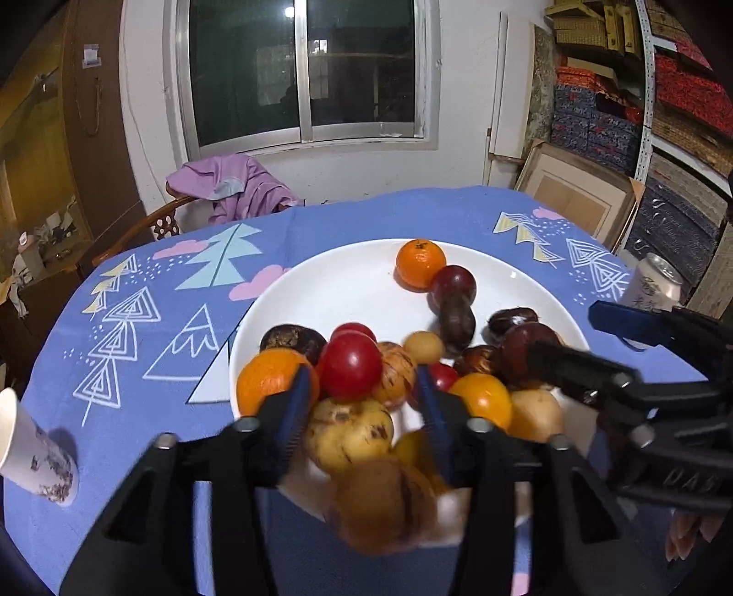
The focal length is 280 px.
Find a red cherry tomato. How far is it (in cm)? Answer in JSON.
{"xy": [349, 363], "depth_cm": 12.0}
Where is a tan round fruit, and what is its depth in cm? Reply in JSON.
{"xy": [344, 435], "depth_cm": 11.6}
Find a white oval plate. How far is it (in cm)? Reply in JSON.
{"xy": [344, 284], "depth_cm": 25.3}
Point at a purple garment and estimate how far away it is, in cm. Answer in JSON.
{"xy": [240, 187], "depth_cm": 78.3}
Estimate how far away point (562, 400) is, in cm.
15.3
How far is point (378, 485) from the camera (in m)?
0.080
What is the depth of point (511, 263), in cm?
30.4
